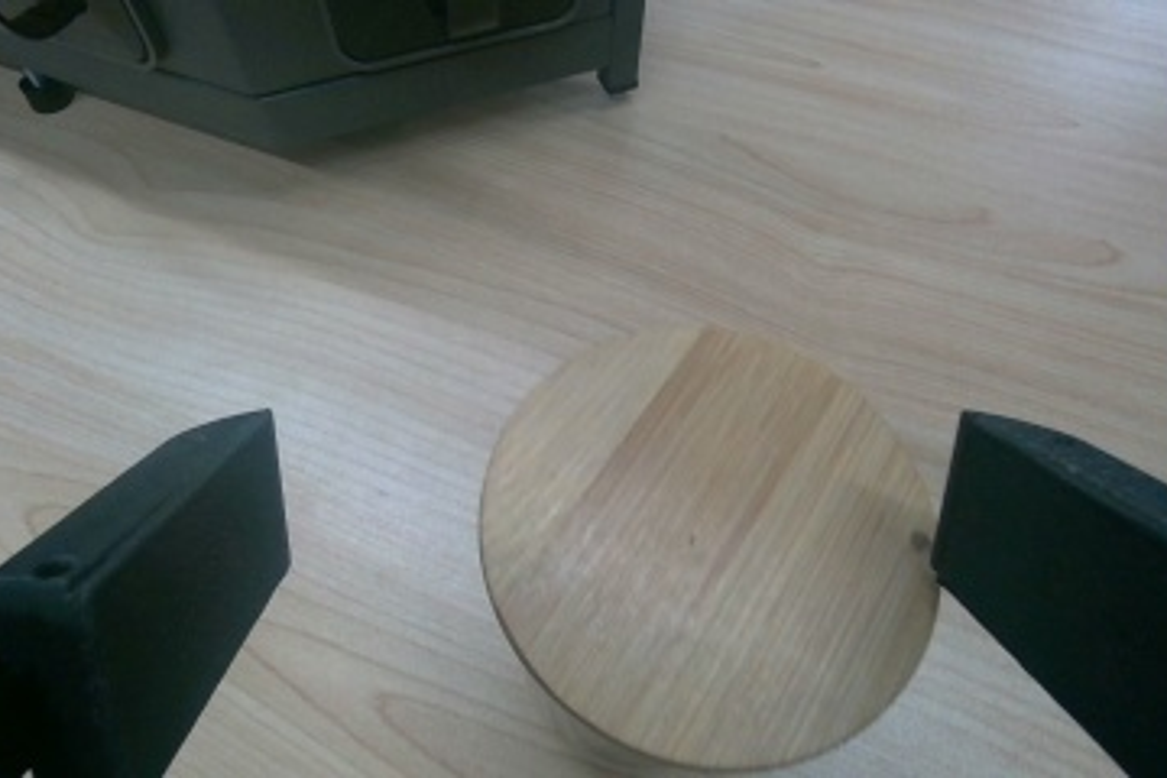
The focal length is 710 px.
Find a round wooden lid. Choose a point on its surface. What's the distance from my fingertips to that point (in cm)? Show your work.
Where the fingertips would meet: pixel (602, 430), depth ≈ 11.2 cm
Round wooden lid: pixel (705, 542), depth ≈ 9.5 cm
Forward = object depth - fingertip depth = 9.5 - 11.2 = -1.7 cm
Right of the fingertips ≈ 1.3 cm
Down from the fingertips ≈ 1.4 cm
Distance = √(forward² + right² + down²) = √((-1.7)² + 1.3² + 1.4²) = 2.6 cm
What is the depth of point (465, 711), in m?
0.158
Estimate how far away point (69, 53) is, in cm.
22.7
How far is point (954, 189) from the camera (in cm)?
23.0
